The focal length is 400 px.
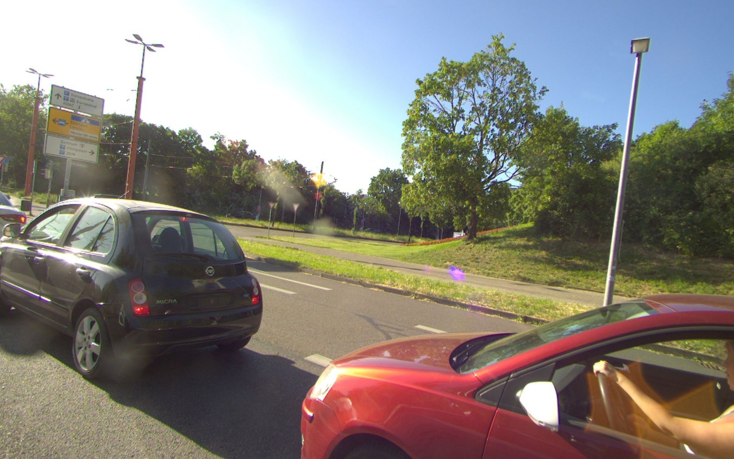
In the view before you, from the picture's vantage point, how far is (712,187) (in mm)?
16749

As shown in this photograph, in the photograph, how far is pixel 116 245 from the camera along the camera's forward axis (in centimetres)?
423

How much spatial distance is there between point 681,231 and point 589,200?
3.85 meters

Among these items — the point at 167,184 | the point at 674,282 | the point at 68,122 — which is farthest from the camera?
the point at 167,184

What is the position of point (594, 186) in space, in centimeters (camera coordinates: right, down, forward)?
(1132, -205, 2002)

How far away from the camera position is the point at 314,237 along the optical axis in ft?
131

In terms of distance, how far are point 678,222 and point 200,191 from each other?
231ft

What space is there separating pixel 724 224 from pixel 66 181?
258 ft

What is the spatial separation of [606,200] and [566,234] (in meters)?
2.44

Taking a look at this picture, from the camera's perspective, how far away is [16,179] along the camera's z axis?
238 feet

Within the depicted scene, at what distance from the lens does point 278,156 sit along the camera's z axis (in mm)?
46402

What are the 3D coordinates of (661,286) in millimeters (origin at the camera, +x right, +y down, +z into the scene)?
(10731, 2019, 14610)

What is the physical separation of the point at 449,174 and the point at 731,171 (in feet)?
38.6

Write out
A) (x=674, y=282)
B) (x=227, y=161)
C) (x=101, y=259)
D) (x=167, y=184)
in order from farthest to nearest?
(x=227, y=161) → (x=167, y=184) → (x=674, y=282) → (x=101, y=259)

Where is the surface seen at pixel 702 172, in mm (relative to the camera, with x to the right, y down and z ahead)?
(15840, -2555, 18980)

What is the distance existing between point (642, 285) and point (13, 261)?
1773 cm

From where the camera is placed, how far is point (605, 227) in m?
19.7

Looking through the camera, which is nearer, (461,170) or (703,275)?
(703,275)

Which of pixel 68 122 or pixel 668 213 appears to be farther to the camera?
pixel 68 122

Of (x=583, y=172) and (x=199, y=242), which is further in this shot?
(x=583, y=172)

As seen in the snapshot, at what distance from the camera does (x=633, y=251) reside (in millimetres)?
17934

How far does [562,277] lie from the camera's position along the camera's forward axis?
16.2m

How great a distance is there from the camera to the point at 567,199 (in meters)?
20.0
